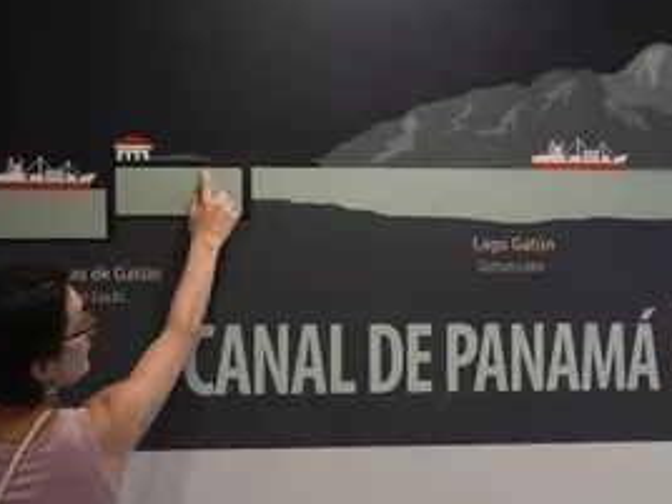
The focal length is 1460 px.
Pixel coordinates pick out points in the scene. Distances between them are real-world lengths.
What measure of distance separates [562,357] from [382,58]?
709 millimetres

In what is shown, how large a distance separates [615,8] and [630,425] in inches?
33.9

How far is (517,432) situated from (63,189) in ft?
3.34

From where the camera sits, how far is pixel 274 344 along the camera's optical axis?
2.92m

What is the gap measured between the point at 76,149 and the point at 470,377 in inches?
35.2

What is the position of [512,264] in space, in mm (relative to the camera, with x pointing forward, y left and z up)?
(2971, -362, -25)

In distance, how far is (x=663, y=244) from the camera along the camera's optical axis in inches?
118

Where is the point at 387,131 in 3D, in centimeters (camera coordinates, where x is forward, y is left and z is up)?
(295, -10, 24)

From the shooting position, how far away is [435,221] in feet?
9.70

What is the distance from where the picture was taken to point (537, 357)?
9.74 ft

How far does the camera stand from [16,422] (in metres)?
2.25

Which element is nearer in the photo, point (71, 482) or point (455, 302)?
point (71, 482)

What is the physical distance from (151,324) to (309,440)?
1.26 ft

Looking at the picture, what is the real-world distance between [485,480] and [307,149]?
0.76 metres

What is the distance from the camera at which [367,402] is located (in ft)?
9.62

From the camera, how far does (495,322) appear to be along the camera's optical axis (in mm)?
2965

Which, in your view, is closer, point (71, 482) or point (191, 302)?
point (71, 482)

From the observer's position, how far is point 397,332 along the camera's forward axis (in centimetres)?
295

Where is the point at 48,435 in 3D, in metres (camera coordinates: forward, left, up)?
(2.24, 0.43, -0.28)

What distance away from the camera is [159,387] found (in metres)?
2.48
